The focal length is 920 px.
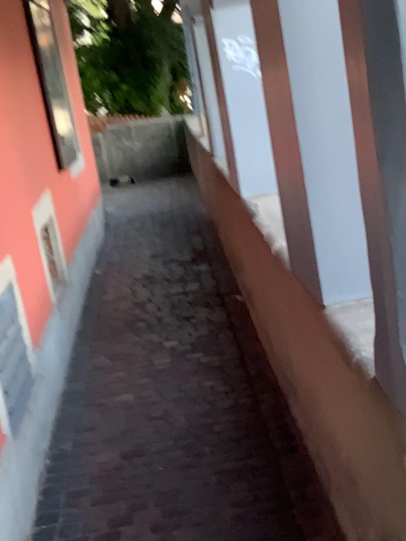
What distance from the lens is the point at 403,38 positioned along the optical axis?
1430mm

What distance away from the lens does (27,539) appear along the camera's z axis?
9.34 ft

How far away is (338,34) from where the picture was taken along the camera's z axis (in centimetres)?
159

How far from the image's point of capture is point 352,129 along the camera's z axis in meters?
1.55

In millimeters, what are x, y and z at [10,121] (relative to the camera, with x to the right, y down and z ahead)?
(-959, -742, 4783)

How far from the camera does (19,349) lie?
153 inches

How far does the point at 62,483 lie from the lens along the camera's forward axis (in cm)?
324

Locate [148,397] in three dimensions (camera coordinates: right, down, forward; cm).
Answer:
(-24, 55, 399)

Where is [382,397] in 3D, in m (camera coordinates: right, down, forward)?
(0.32, 0.23, 1.62)

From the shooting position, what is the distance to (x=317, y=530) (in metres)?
2.62

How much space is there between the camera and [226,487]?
305 centimetres

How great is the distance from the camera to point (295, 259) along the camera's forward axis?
99.7 inches
